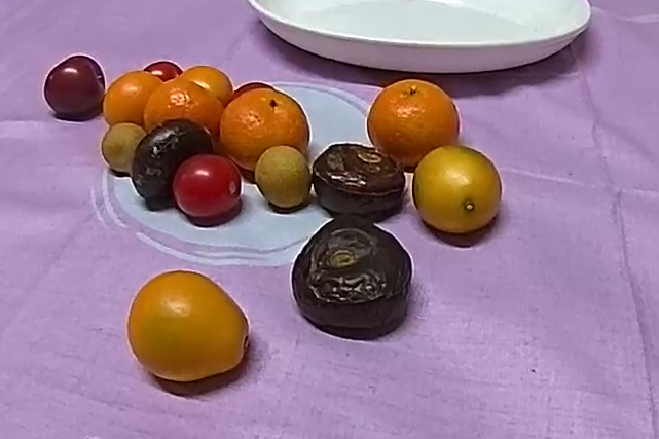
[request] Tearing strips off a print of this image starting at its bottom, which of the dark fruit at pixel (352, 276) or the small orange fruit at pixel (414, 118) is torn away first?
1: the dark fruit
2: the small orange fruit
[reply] 1
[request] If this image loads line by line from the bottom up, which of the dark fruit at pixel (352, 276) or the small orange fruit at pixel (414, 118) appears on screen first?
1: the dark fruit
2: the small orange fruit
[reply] 1
